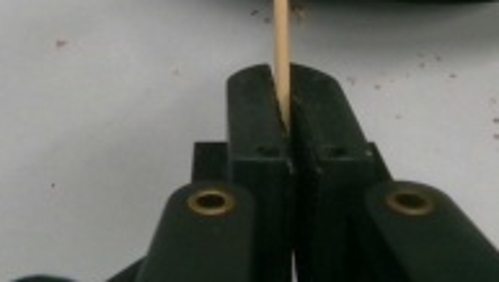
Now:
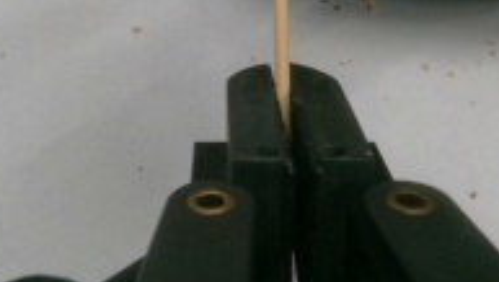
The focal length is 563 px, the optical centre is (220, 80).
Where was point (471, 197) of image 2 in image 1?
hidden
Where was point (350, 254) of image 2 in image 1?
on the gripper
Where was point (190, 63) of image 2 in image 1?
[112, 77]
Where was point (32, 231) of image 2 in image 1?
out of view
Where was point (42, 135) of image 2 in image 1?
out of view
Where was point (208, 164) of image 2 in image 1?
on the gripper
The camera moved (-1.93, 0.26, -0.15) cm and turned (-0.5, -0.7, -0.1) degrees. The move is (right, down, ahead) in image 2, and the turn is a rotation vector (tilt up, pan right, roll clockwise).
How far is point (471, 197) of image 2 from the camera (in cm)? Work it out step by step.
Same point in image 1: hidden, so can't triangulate
Depth ≈ 14.1 cm
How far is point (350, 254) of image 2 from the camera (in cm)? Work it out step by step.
Same point in image 1: it moves with the camera, so can't triangulate
Depth ≈ 7.2 cm
